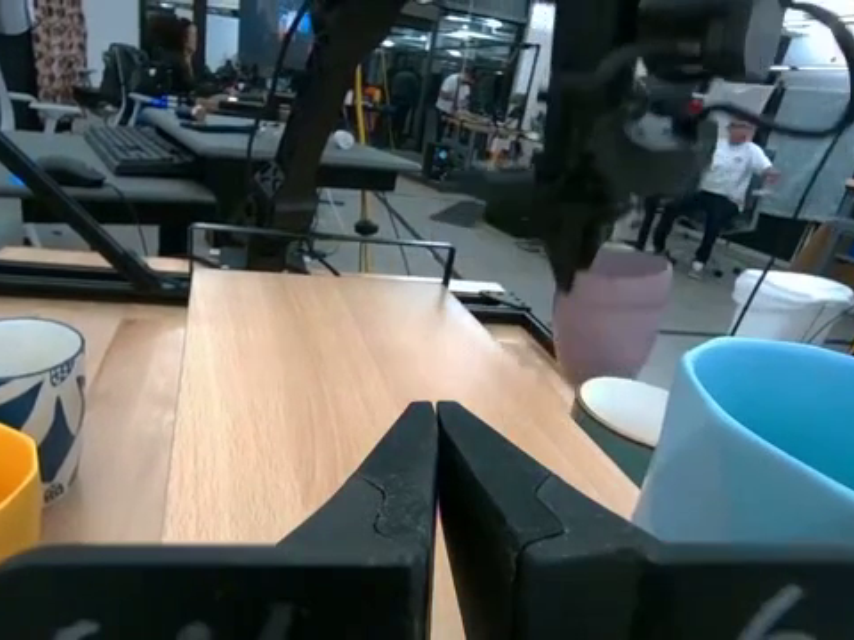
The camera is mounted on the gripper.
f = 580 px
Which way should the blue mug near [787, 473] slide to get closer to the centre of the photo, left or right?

left

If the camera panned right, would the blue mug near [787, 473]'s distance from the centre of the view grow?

no

